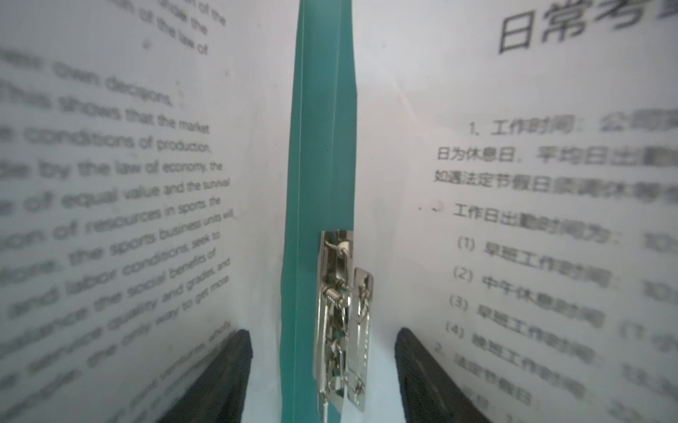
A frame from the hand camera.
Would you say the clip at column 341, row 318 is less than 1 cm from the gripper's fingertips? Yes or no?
No.
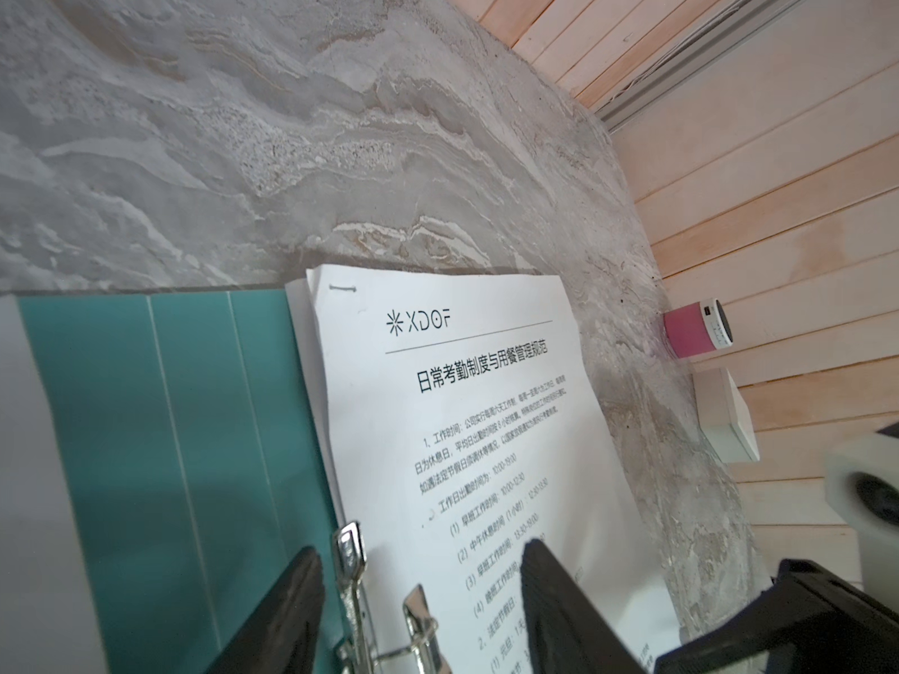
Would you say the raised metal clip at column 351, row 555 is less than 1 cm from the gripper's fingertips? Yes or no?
No.
